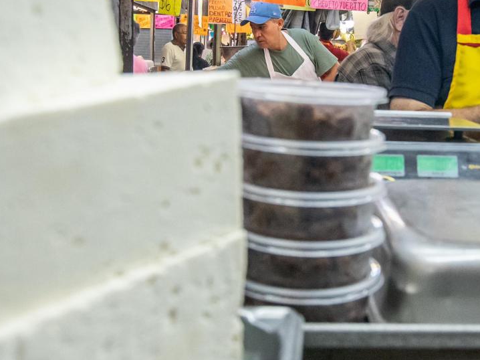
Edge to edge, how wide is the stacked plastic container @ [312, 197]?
Probably around 11.9 cm.
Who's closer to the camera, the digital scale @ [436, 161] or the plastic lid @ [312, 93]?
The plastic lid is in front.
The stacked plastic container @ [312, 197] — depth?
Roughly 65.6 cm from the viewpoint.
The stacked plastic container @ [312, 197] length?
Around 20.8 cm long.
